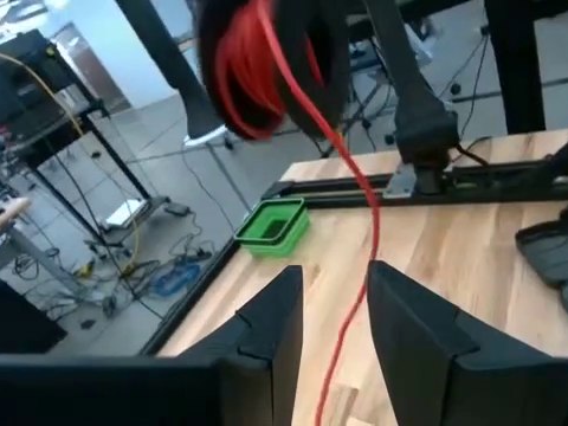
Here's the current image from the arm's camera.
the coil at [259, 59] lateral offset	Left 2.7 cm.
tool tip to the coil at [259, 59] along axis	5.8 cm.
